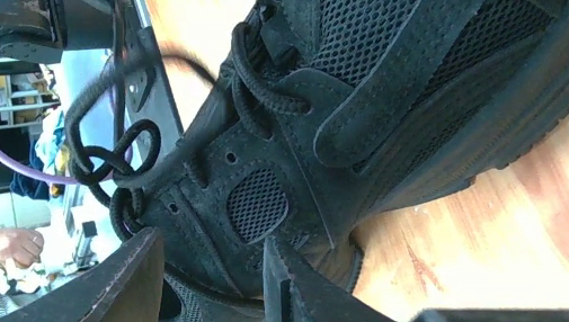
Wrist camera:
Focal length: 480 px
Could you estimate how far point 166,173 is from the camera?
roughly 0.161 m

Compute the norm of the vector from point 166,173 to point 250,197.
roughly 0.031 m

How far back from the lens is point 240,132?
roughly 0.145 m

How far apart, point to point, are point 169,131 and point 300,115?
roughly 0.332 m

